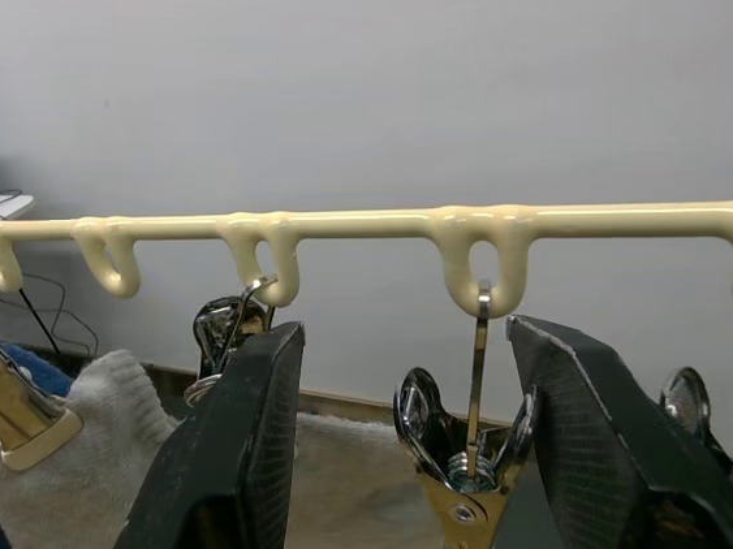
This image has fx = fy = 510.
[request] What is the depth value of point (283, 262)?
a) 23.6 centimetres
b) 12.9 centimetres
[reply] b
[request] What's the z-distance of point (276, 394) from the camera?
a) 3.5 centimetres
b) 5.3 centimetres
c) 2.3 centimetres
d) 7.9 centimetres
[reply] d
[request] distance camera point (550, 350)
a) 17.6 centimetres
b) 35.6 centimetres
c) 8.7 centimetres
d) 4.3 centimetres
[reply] c
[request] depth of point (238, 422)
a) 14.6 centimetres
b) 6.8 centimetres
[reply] b
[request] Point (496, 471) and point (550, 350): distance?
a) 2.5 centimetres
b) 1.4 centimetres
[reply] a
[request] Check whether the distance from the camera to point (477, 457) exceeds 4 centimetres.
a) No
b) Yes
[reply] b
